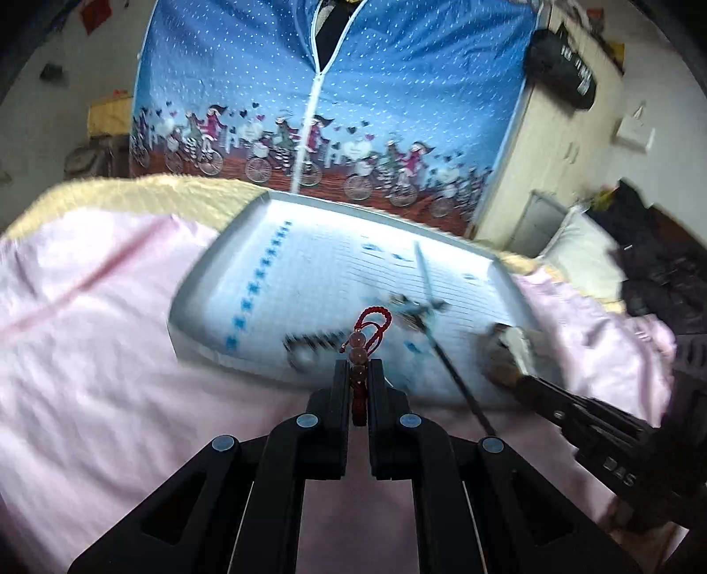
1. Estimate depth: the spot at pixel (396, 361). In mm, please. Number only.
211
2. Checking: how far is the spot at pixel (222, 155) from my camera right now (mm)? Number only.
783
3. What's the distance between the spot at pixel (557, 284) and the spot at pixel (531, 119) (mm)? Number only.
893
